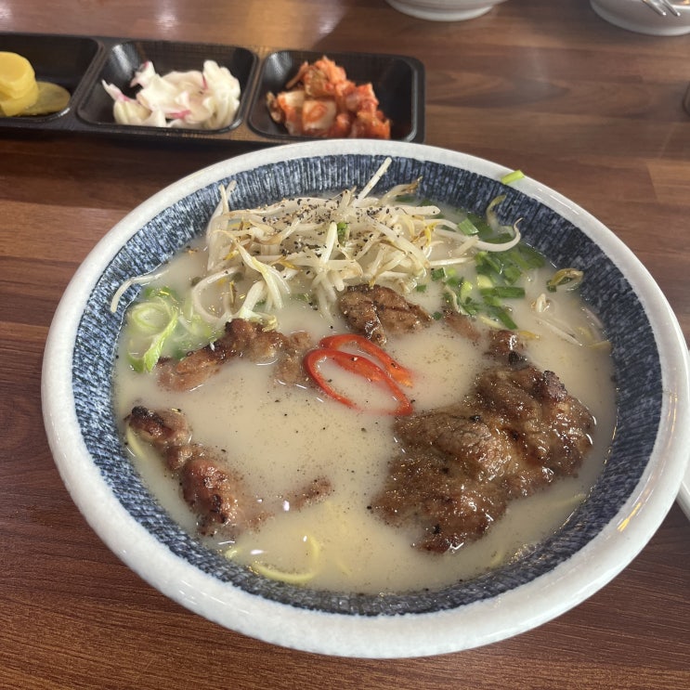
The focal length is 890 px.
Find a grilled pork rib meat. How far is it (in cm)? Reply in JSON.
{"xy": [482, 450], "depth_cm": 27.0}
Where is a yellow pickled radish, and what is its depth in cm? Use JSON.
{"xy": [48, 99], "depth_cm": 42.2}
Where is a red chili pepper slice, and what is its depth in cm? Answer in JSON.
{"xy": [358, 370], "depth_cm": 30.1}
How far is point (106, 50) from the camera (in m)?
0.434
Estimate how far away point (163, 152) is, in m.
0.394
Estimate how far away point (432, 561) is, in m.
0.259
